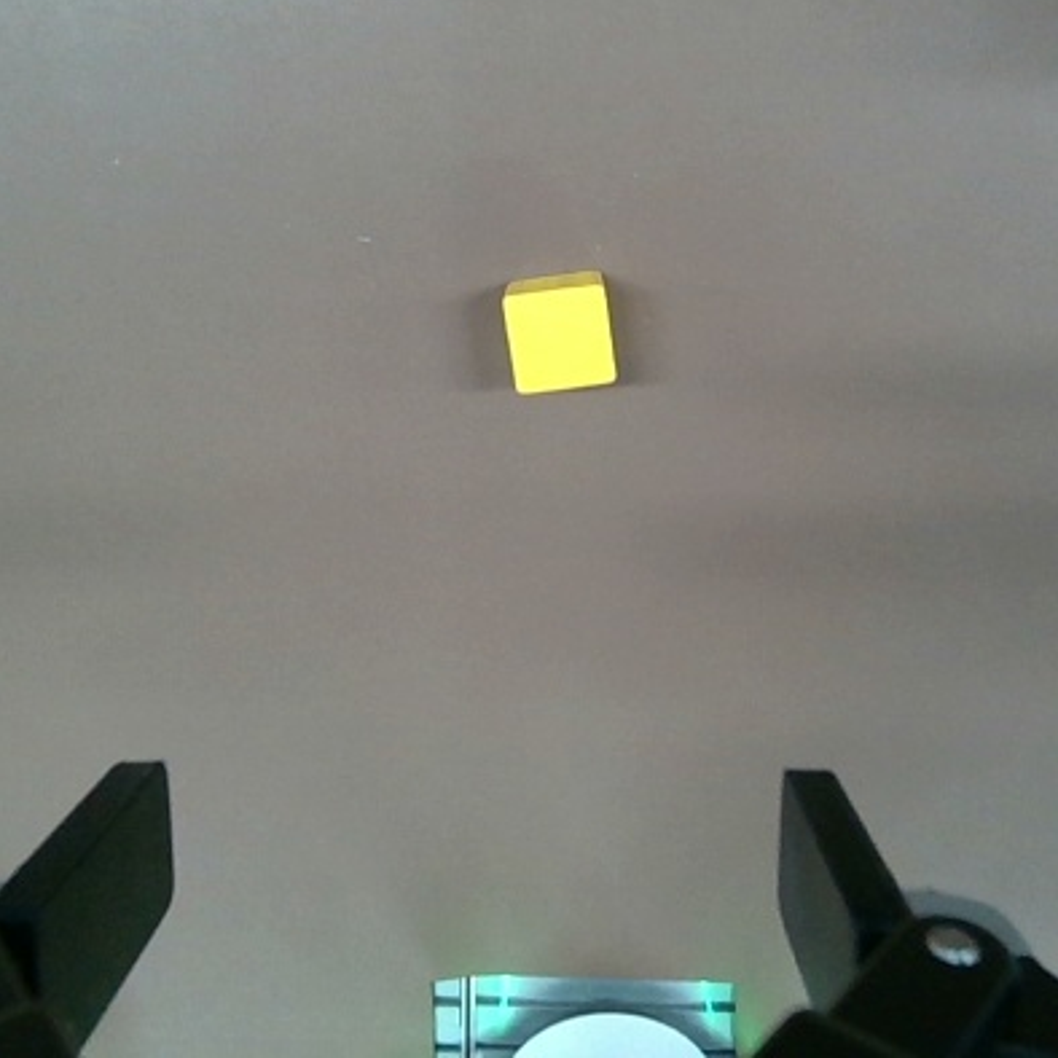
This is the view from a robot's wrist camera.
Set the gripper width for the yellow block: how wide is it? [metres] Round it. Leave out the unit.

0.05

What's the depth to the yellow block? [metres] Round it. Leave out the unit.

0.50

